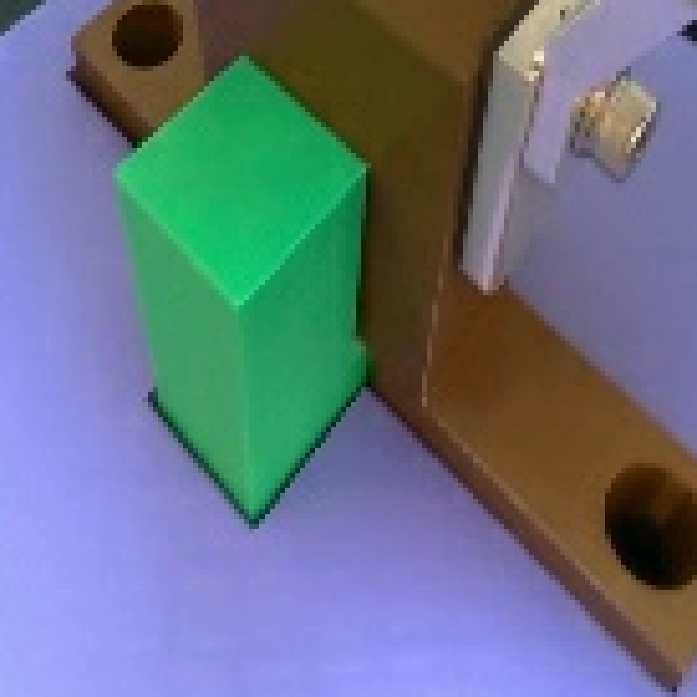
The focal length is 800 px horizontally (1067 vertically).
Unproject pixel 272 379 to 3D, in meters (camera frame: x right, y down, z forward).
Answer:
(-0.013, 0.004, 0.138)

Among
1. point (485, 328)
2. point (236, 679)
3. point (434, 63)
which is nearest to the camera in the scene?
point (434, 63)

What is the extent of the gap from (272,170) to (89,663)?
77 mm

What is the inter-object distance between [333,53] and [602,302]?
0.313ft

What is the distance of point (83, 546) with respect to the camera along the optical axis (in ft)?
0.52

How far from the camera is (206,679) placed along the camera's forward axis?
14.8cm

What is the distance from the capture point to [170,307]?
0.449 ft

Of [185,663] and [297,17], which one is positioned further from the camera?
[185,663]

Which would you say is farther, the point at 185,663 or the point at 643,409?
the point at 643,409

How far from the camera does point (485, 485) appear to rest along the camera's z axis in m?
0.16

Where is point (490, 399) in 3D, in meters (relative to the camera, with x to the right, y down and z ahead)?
(0.029, 0.008, 0.166)

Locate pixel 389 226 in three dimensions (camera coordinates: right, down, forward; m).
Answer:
(0.007, -0.016, 0.136)

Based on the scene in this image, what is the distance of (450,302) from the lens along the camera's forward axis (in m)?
0.14

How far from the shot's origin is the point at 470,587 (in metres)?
0.16

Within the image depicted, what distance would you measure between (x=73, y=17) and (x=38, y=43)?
12 millimetres

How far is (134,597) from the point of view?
15.3 cm

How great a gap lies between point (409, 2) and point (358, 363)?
0.229ft

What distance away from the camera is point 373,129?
0.407 feet

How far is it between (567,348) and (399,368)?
1.51 inches

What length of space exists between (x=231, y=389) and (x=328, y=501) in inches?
1.48

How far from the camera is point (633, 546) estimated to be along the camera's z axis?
7.12 inches

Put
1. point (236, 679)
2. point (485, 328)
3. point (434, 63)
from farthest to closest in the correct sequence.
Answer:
1. point (485, 328)
2. point (236, 679)
3. point (434, 63)

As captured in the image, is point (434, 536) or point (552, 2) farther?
point (434, 536)
